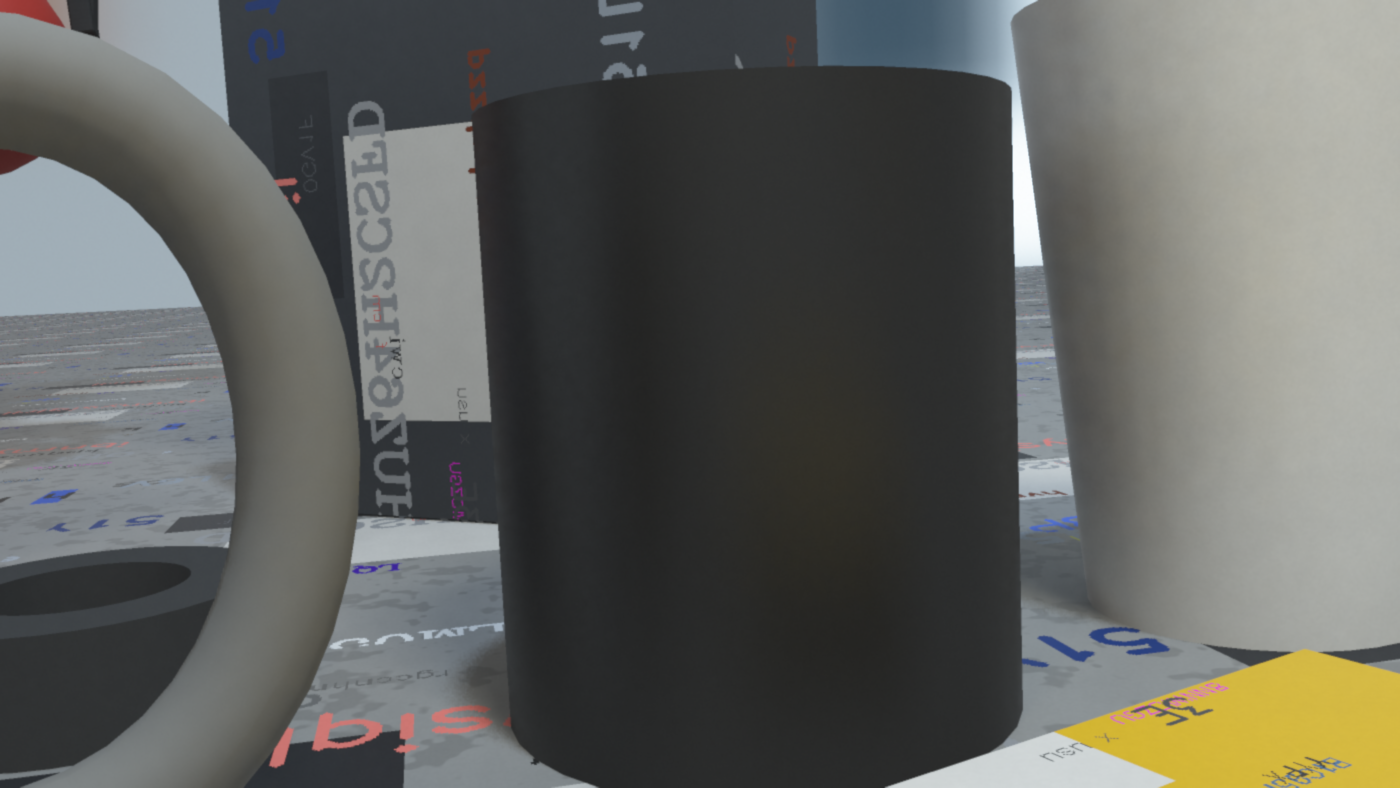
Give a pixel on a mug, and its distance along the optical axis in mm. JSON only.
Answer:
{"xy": [755, 423], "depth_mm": 141}

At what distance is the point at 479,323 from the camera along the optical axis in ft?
1.028

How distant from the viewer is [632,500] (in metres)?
0.146

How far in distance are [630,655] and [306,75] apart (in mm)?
237

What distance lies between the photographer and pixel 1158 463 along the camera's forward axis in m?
0.197

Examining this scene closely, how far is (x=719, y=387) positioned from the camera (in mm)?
141

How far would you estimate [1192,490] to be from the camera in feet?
0.635

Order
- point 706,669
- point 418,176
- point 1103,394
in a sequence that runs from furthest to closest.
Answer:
point 418,176 → point 1103,394 → point 706,669

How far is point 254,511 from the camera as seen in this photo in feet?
0.320

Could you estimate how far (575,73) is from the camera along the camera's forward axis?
0.960ft

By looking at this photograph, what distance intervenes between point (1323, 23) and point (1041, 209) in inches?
2.15

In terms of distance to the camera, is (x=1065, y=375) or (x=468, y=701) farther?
(x=1065, y=375)

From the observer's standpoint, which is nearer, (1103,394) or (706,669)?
(706,669)

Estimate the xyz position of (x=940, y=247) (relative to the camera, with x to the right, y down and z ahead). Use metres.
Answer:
(0.029, -0.018, 0.147)

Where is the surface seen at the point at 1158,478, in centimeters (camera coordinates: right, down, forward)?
(7.5, 1.4, 19.7)

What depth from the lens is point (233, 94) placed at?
1.117 feet

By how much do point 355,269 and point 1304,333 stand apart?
0.778 feet

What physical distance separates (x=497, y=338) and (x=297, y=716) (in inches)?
2.74
